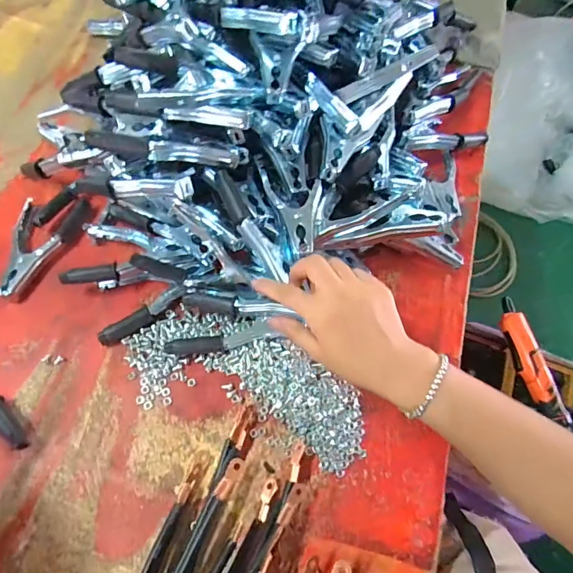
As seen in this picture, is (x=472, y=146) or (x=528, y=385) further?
(x=528, y=385)

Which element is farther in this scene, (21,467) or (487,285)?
(487,285)

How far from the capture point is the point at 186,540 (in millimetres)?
381

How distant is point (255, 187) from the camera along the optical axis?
1.538 feet

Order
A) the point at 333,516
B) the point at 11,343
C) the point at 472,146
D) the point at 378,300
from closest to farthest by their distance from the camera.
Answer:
the point at 378,300
the point at 333,516
the point at 11,343
the point at 472,146

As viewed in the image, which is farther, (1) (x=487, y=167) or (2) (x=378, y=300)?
(1) (x=487, y=167)

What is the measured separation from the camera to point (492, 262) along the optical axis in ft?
4.82

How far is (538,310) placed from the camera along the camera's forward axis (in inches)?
59.13

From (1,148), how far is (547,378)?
2.973ft

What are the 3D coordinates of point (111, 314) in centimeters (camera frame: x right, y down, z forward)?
(-20.1, 3.2, 47.9)

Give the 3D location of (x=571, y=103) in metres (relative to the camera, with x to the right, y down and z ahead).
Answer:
(1.021, -0.657, 1.512)

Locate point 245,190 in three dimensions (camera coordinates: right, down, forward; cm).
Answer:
(-4.5, -10.5, 45.5)

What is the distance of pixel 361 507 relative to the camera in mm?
400

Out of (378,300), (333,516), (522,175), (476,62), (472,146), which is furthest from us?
(522,175)

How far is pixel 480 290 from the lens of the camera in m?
1.44

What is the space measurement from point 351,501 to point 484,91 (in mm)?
626

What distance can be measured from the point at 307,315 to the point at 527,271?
1.42 m

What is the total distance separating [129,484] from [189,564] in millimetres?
91

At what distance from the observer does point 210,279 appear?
0.47 metres

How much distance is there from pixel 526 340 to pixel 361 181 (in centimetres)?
45.2

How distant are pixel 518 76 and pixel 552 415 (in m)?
1.00

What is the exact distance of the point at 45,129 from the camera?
23.32 inches

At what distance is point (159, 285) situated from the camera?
1.626 feet
